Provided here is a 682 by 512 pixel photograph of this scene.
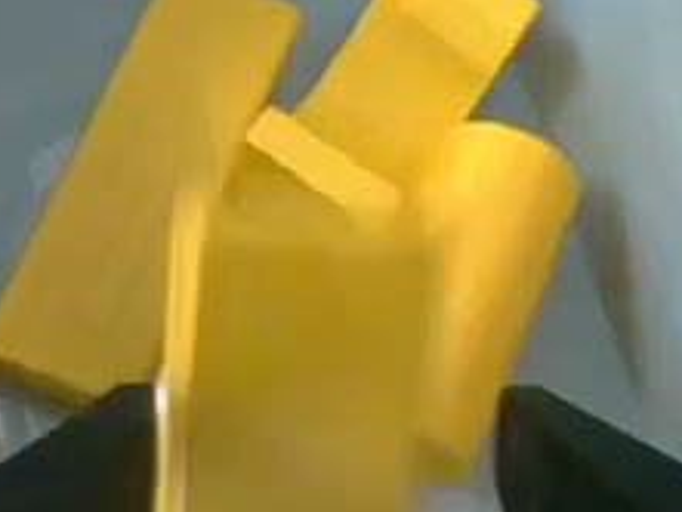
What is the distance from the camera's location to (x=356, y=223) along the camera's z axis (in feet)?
0.575

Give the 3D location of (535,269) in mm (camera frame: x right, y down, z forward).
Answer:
(34, 2, 182)

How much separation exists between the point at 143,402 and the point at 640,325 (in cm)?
13.1

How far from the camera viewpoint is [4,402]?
0.177m

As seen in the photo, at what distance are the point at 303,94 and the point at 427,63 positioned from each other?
29 millimetres

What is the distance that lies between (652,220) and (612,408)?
0.038 meters

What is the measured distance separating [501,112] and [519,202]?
40 mm

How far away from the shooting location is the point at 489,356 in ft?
0.565

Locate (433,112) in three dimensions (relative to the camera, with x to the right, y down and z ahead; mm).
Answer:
(17, -28, 195)

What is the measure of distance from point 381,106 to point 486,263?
0.128 ft

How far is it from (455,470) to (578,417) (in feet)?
0.260

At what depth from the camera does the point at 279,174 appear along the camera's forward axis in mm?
177

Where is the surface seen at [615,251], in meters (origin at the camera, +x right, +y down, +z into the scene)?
(0.055, -0.001, 0.207)

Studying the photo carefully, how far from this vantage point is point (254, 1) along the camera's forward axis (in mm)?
202

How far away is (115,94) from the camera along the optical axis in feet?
0.616

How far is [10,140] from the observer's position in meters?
0.196

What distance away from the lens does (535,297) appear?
7.19 inches

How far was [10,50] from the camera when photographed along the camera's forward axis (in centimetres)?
20.3
